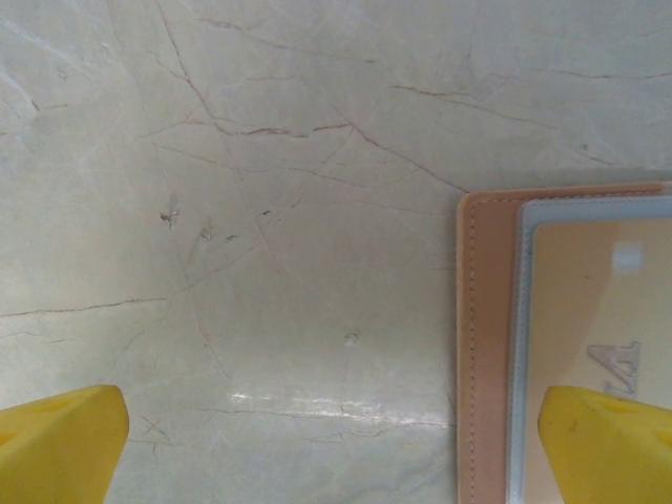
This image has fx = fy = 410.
<question>Length of the straight line joining the point at (107, 244) and the gold card at (588, 305)?
[a] 80 millimeters [b] 241 millimeters [c] 139 millimeters</question>
<answer>[c]</answer>
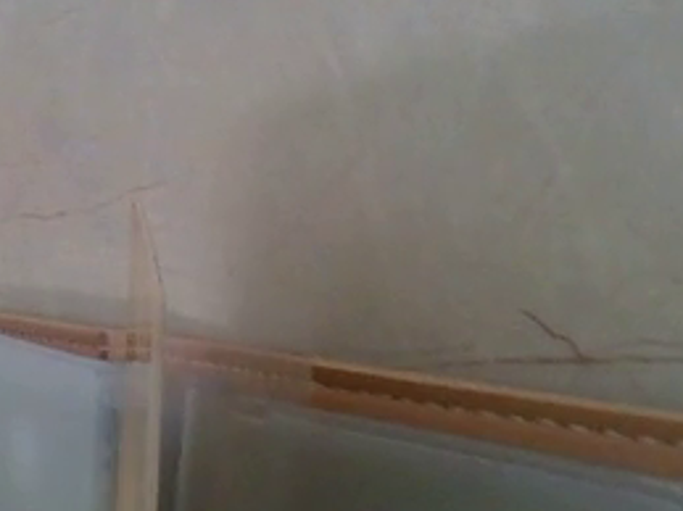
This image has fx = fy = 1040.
<question>Length of the straight line joining the point at (557, 196) and the point at (560, 256)?</question>
<answer>6 millimeters</answer>
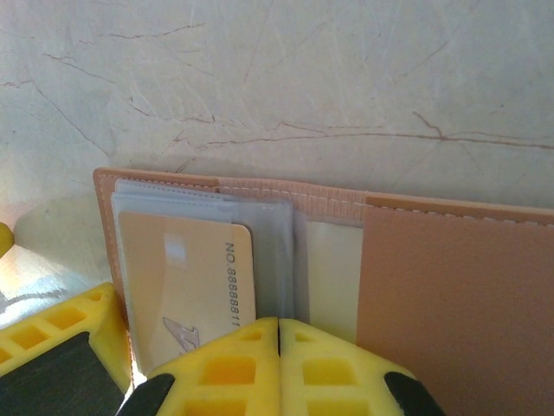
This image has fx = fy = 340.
<question>Length of the straight line joining the card holder at (433, 287) and the point at (217, 150)?
[a] 127 millimeters [b] 35 millimeters [c] 67 millimeters</question>
<answer>[c]</answer>
